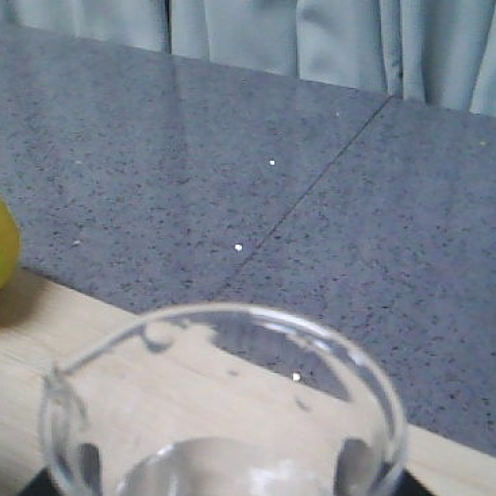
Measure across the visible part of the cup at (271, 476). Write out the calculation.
True span ≈ 5.0 cm
Endpoints: (52, 476), (399, 476)
Span in the image = 399 − 52 = 347 px
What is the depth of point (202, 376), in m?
0.108
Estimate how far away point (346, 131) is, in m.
0.470
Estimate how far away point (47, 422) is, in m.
0.096
